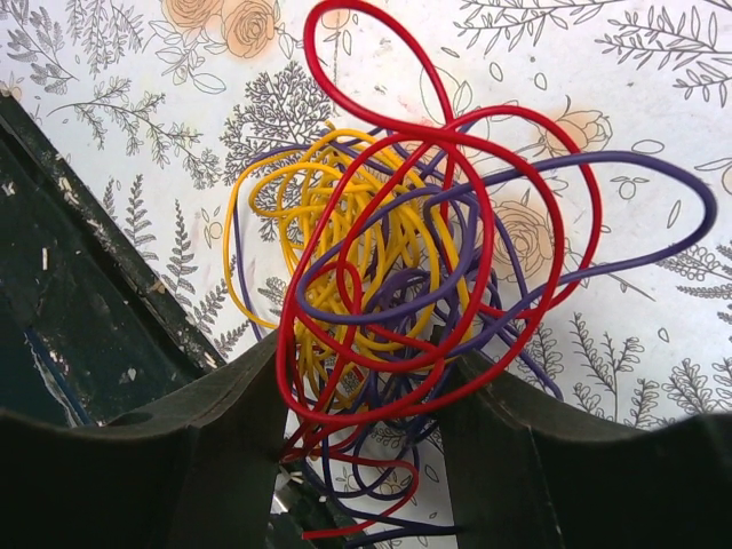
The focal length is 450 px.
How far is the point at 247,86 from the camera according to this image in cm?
19.5

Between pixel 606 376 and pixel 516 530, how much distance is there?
86 mm

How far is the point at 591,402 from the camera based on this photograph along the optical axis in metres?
0.139

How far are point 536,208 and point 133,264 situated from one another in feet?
0.639

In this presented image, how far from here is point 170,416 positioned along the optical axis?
75 mm

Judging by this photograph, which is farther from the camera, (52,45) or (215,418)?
(52,45)

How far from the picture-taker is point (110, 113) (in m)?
0.228

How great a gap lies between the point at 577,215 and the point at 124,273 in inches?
8.42

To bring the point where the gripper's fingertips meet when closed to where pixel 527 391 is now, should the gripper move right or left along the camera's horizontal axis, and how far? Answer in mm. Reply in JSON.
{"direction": "right", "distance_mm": 34}

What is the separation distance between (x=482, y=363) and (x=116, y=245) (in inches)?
8.13

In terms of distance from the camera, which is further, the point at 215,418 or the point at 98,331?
the point at 98,331

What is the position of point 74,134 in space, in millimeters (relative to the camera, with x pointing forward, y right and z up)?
(238, -156, 78)

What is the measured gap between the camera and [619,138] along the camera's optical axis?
0.138 meters

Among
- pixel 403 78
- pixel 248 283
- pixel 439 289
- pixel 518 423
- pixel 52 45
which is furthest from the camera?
pixel 52 45

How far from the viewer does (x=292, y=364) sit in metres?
0.130

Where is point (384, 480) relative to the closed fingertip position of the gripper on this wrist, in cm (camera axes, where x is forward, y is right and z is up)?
(1.5, 0.8, -5.5)

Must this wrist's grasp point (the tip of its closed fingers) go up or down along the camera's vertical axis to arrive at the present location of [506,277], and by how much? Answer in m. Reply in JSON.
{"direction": "up", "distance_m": 0.020}

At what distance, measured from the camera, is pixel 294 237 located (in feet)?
0.597

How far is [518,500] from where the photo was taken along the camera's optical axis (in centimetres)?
6.4

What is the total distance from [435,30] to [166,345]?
0.183 metres

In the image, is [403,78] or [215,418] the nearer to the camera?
[215,418]

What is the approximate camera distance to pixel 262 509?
0.102 meters

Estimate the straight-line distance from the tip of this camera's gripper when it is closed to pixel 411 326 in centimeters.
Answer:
2.2

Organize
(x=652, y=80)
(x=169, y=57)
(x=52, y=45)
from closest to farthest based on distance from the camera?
1. (x=652, y=80)
2. (x=169, y=57)
3. (x=52, y=45)

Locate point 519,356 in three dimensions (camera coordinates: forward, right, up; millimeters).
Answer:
(144, 49, -25)

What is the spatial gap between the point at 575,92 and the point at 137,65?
20.3 cm

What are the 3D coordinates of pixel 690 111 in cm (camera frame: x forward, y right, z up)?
(13.1, 9.6, 5.0)
